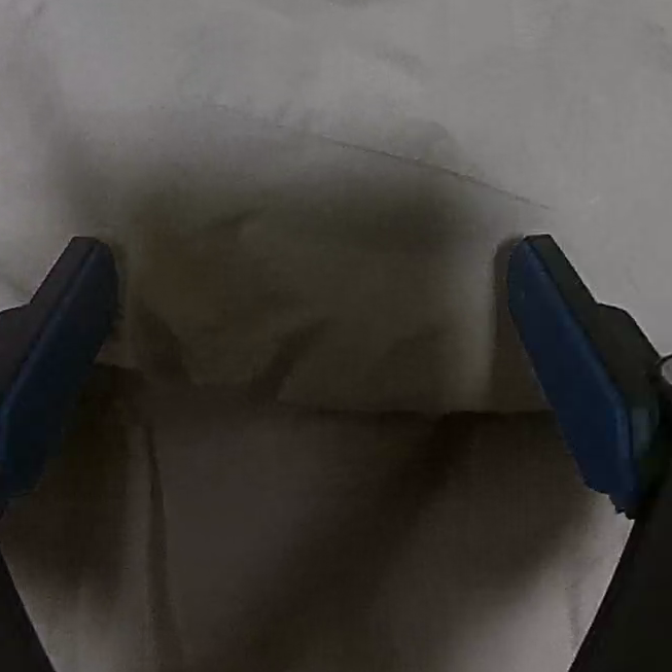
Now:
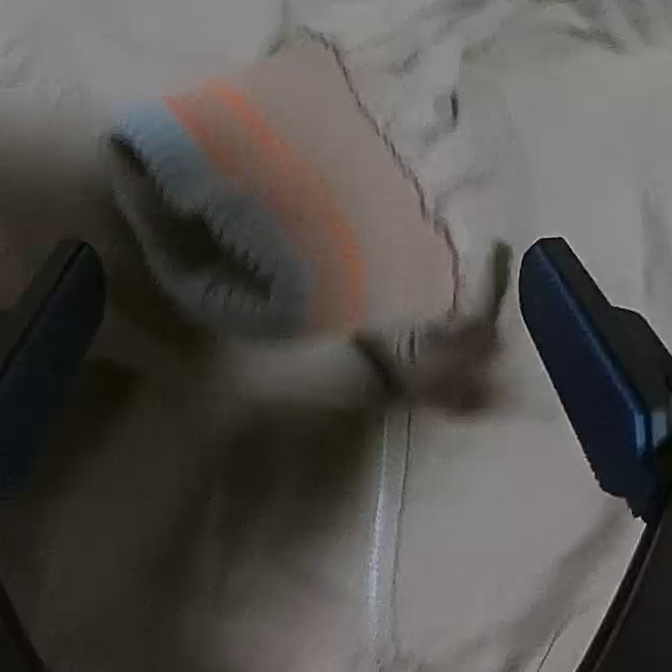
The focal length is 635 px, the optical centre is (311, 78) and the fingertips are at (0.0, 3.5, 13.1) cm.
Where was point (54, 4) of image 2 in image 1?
[306, 37]
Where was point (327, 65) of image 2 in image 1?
[617, 30]
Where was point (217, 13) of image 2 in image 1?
[483, 3]
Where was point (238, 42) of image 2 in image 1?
[515, 28]
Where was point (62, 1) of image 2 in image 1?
[314, 31]
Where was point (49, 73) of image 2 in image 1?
[321, 109]
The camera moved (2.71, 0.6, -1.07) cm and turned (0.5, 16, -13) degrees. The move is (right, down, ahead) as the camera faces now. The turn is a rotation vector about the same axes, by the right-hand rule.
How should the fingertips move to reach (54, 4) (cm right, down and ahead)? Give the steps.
Same point in image 1: (306, 37)
Lens distortion: too large to triangulate
Estimated depth ≈ 15.2 cm
Right of the camera ≈ -6.6 cm
Down from the camera ≈ -1.9 cm
Offset = (right, down, depth) − fingertips = (-6.6, -1.9, 15.2) − (0.0, 3.5, 13.1) = (-6.6, -5.4, 2.1) cm
Between the fingers? no
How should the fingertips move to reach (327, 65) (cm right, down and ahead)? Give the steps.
Same point in image 1: (617, 30)
Lens distortion: too large to triangulate
Estimated depth ≈ 15.9 cm
Right of the camera = (x − centre x) × depth / focal length = (327 − 311) × 15.9 / 635 = 0.4 cm
Down from the camera = (y − centre y) × depth / focal length = (65 − 78) × 15.9 / 635 = -0.3 cm
Offset = (right, down, depth) − fingertips = (0.4, -0.3, 15.9) − (0.0, 3.5, 13.1) = (0.4, -3.8, 2.8) cm
Between the fingers? no
